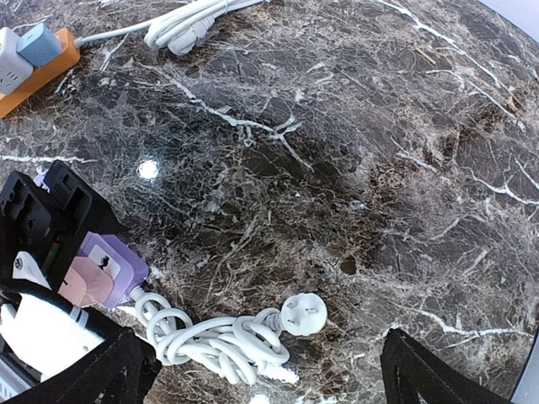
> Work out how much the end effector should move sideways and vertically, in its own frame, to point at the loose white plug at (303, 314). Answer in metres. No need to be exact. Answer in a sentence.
Aligning the claw with the loose white plug at (303, 314) in the gripper's frame takes 0.03 metres to the right and 0.07 metres down.
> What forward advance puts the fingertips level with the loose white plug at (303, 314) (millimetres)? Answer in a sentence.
For the fingertips to be even with the loose white plug at (303, 314), the arm must advance 83 millimetres.
